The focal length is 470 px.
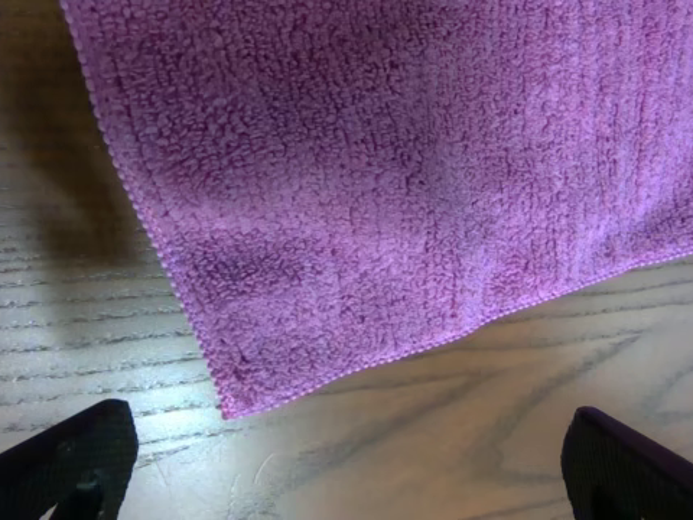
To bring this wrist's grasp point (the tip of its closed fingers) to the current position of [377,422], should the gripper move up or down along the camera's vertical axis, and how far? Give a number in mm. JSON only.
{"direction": "down", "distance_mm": 26}

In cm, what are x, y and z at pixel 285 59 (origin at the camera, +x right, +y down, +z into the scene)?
(-1.6, -5.1, 12.0)

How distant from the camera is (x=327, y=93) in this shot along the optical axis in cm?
12.5

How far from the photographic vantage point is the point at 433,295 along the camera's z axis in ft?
0.50

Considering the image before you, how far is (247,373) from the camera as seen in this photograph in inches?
5.51

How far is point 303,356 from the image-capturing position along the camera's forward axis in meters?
0.14

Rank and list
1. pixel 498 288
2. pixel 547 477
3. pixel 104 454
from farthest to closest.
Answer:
pixel 547 477 → pixel 498 288 → pixel 104 454

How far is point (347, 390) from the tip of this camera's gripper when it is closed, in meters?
0.07

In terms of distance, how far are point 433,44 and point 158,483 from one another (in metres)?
0.16

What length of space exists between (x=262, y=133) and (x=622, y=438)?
0.331 feet

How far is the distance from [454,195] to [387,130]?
3.2cm

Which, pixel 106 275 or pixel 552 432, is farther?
pixel 552 432

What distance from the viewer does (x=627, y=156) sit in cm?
17.1

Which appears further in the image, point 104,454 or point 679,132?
point 679,132

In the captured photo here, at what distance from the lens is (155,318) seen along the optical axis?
0.13m

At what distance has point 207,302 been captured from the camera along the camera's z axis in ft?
0.43

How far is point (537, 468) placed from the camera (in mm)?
215

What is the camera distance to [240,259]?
132 millimetres

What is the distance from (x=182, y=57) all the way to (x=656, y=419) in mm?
268

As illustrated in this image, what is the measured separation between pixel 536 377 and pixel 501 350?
26mm

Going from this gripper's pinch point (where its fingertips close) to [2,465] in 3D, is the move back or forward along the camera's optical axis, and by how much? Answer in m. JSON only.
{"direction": "back", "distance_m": 0.030}

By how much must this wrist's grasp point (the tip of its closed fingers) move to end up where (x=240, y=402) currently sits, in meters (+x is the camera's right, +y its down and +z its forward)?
(-0.031, 0.008, 0.044)

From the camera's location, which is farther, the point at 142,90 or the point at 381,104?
the point at 381,104

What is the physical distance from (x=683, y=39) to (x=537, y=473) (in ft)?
0.61

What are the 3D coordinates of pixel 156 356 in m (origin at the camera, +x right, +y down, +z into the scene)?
(-0.056, 0.028, 0.137)

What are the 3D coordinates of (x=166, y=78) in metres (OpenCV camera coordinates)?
(-0.043, -0.043, 0.111)

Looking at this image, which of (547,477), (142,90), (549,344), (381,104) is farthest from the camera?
(547,477)
